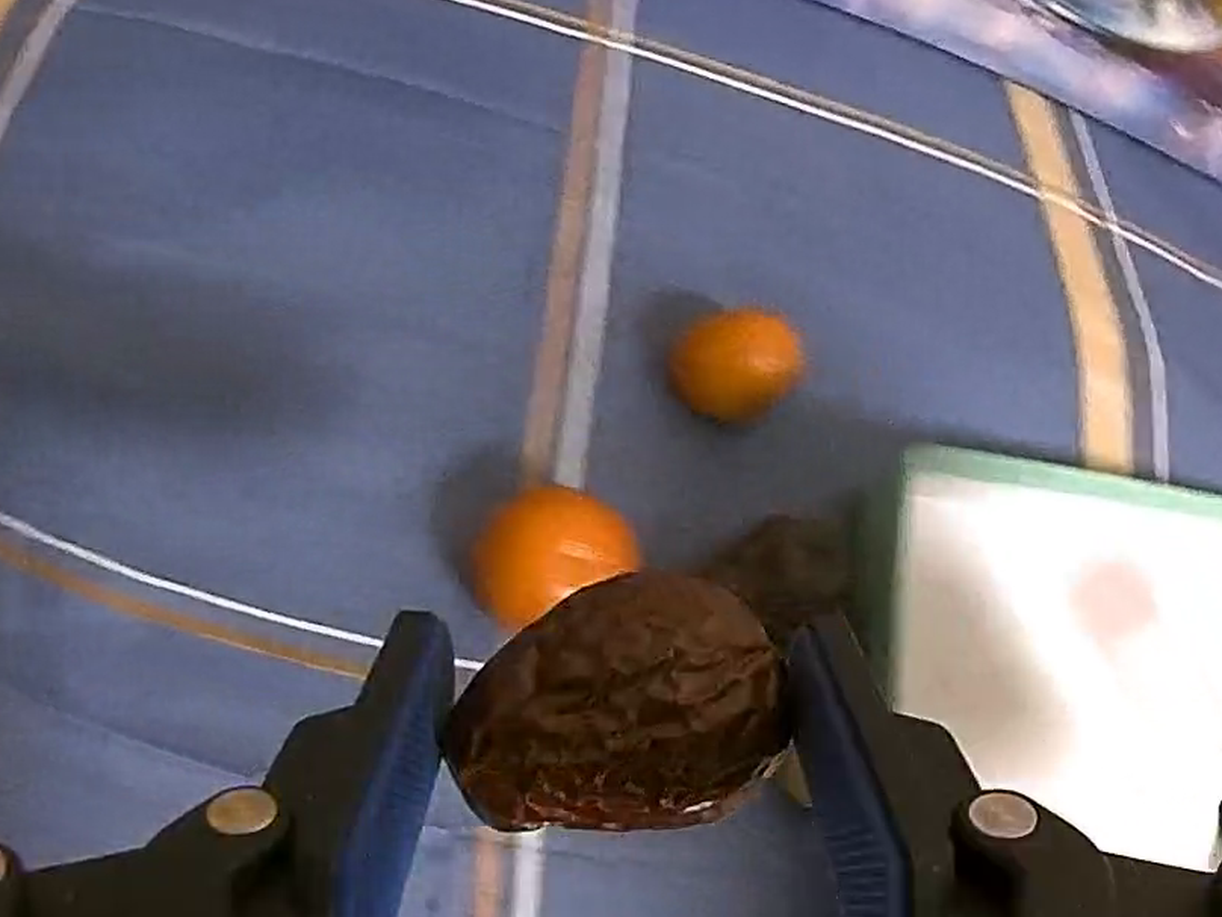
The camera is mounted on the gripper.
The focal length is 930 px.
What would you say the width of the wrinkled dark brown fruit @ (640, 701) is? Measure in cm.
around 4.2 cm
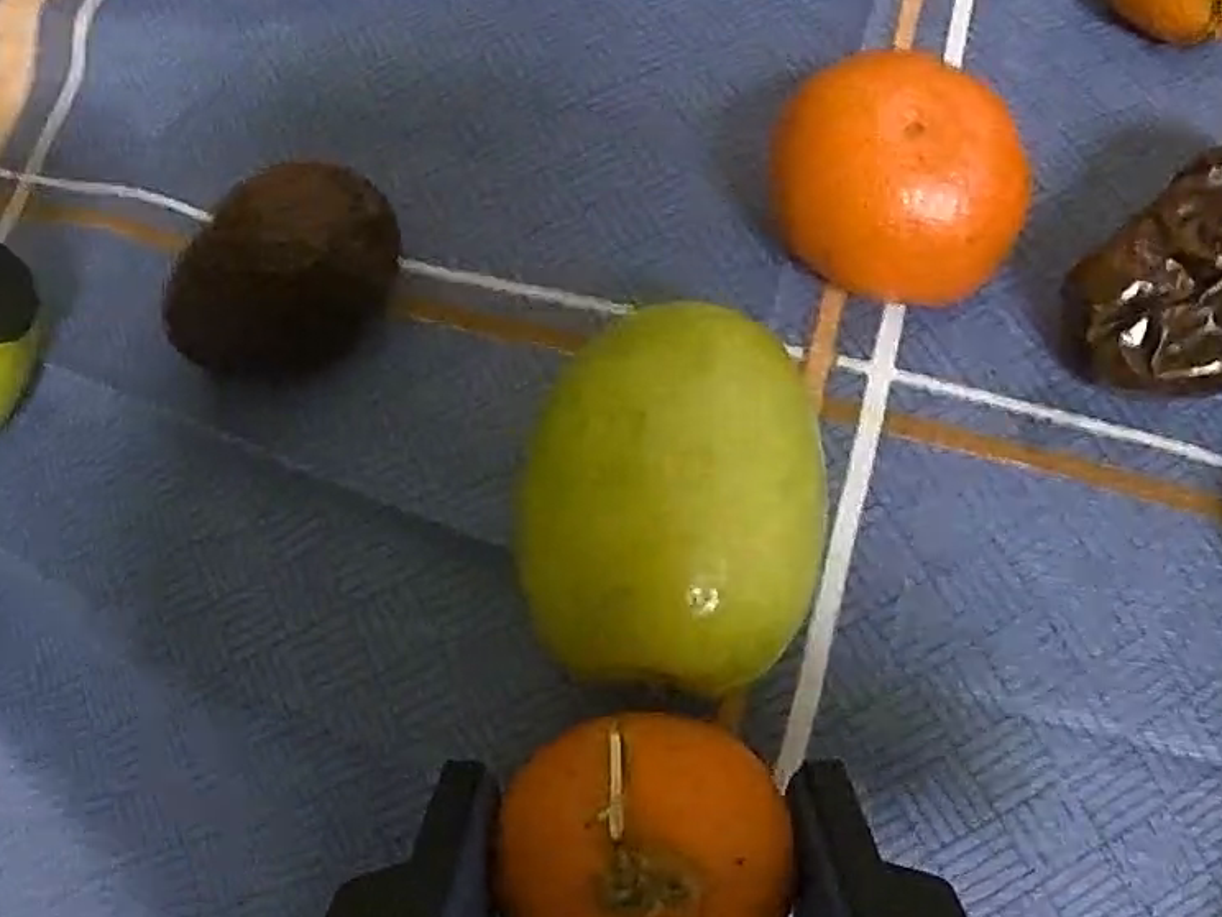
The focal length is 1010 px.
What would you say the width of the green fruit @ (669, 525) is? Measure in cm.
around 3.6 cm
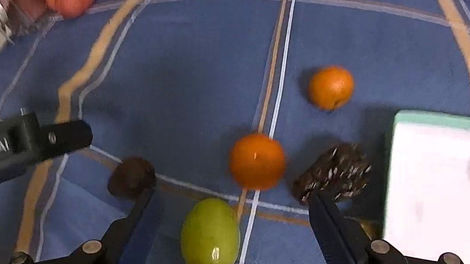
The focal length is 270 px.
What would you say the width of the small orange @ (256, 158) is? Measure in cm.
around 3.7 cm
